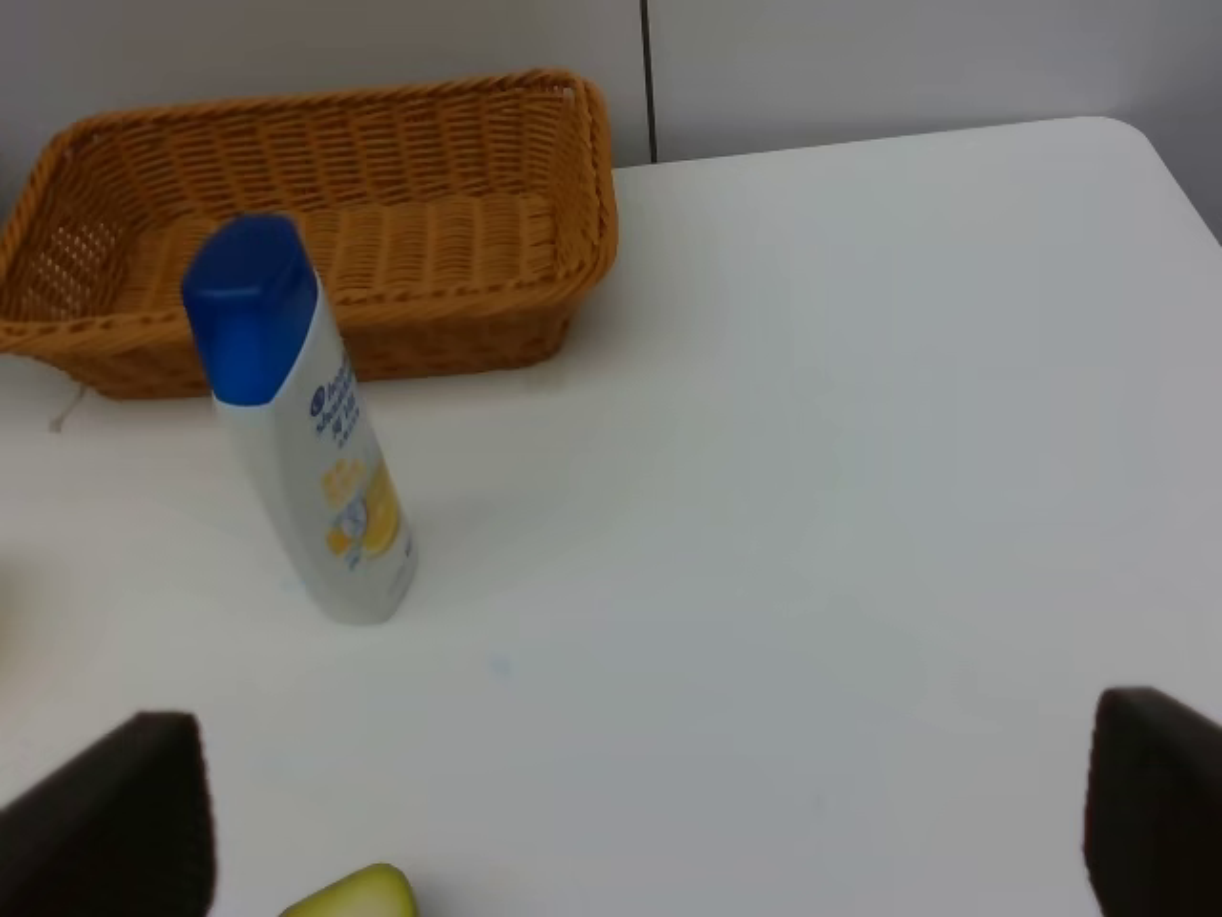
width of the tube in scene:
5 centimeters
